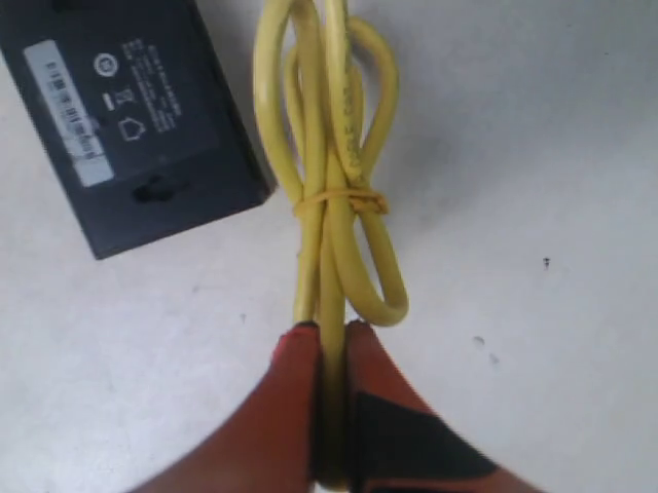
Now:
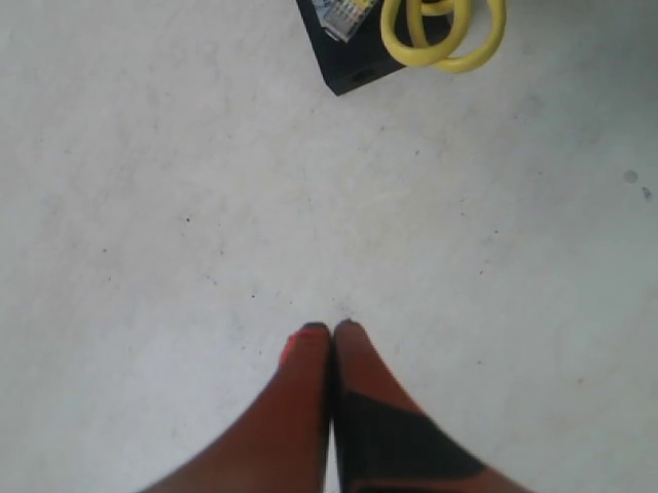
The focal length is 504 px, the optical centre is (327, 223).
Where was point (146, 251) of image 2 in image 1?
out of view
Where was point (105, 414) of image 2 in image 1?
out of view
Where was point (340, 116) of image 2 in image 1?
[141, 271]
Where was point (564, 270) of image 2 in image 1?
hidden
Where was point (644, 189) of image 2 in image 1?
[491, 355]
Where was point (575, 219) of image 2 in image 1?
[421, 389]
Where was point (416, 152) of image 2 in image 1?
[242, 316]
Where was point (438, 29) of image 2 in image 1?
[255, 193]
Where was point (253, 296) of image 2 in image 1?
out of view
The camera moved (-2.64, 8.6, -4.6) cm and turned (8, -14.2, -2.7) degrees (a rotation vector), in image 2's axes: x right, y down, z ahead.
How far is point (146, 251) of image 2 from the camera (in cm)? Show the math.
Same point in image 1: out of view, so can't triangulate
Estimated depth ≈ 24.6 cm
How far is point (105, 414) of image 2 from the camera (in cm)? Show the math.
Same point in image 1: out of view, so can't triangulate
Estimated depth ≈ 25.2 cm
